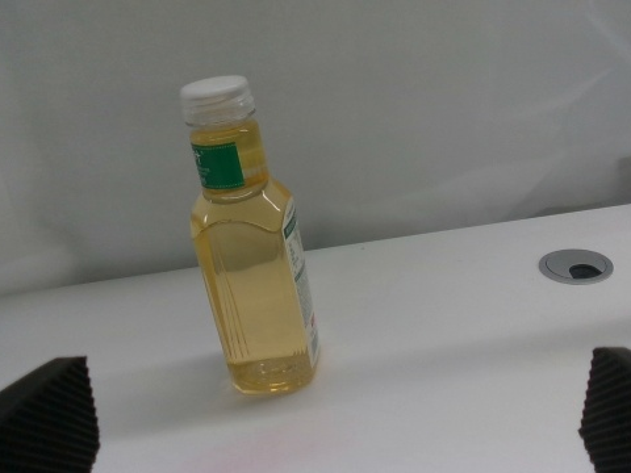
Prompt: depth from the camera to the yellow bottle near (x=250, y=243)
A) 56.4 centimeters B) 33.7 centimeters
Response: B)

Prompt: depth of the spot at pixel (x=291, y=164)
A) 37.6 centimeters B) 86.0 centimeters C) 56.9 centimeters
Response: C)

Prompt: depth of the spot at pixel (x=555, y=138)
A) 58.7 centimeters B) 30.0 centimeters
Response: A)

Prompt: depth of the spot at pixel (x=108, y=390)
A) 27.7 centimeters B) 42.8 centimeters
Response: B)

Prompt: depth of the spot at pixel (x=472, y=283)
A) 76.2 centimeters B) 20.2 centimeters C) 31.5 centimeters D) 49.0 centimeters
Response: D)

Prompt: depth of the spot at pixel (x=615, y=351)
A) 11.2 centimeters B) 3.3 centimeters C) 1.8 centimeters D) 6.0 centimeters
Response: A)

